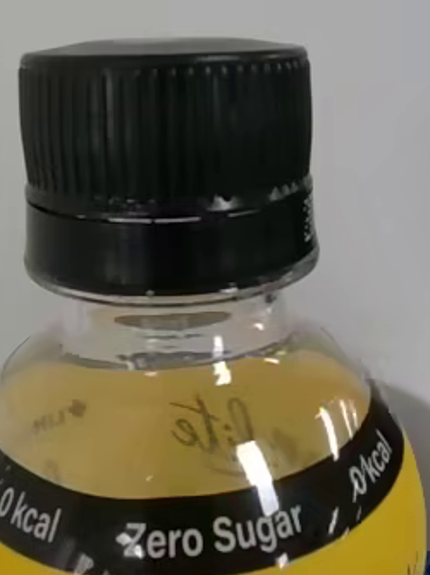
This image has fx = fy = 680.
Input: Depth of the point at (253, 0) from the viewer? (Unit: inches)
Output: Roughly 15.5 in from the viewpoint.
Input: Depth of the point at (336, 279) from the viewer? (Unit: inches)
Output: Roughly 21.8 in from the viewpoint.
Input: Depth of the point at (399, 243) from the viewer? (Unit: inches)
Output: Roughly 23.3 in from the viewpoint.
